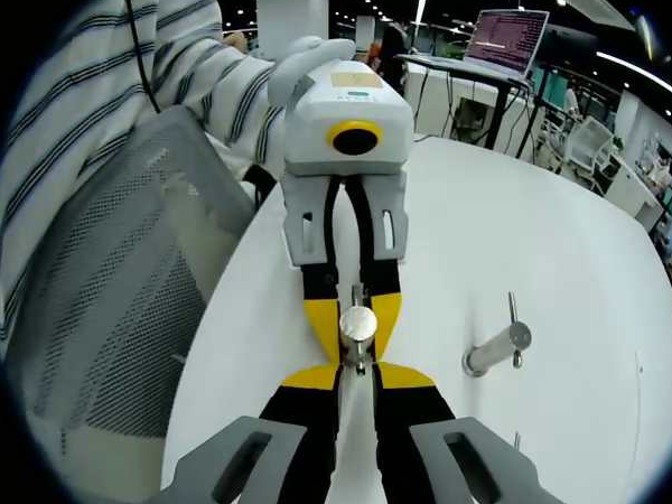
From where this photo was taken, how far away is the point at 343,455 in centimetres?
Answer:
The point at 343,455 appears at a camera distance of 11.8 cm.
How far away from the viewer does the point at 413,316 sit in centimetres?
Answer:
Looking through the camera, the point at 413,316 is about 18.6 cm away.
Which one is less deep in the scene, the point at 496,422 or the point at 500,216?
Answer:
Of the two, the point at 496,422 and the point at 500,216, the one nearest the camera is the point at 496,422.
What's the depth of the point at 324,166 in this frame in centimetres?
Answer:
The camera is separated from the point at 324,166 by 13.6 cm.
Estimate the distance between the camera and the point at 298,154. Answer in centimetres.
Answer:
Measured from the camera, the point at 298,154 is 12.3 cm away.
